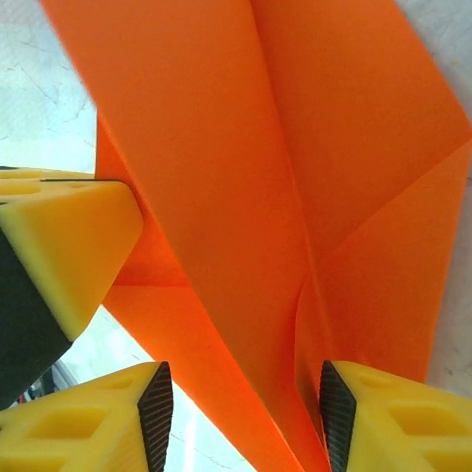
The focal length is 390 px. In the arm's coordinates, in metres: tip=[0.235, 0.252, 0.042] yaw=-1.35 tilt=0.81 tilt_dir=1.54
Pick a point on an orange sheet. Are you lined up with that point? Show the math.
Orange sheet: pixel (285, 131)
Going straight down, the gripper lands at: (263, 370)
Offset right in the image ≈ -0.012 m, after correcting for the viewing angle (in raw pixels, the point is right of the landing spot)
Offset up in the image ≈ 0.057 m
Image right, in the arm's axes = (cos(yaw), sin(yaw)) = (cos(-1.35), sin(-1.35)) = (0.219, -0.976)
Image up, in the arm's axes = (-sin(yaw), cos(yaw)) = (0.976, 0.219)
Move = offset right × image right + offset up × image up = -0.012 × (0.219, -0.976) + 0.057 × (0.976, 0.219) = (0.053, 0.024) m
New position = tip + move = (0.235, 0.252) + (0.053, 0.024) = (0.288, 0.276) m
Distance to move = √(0.053² + 0.024²) = 0.058 m
Lined up (within 0.02 m)? 0.058 ≥ 0.02, so no
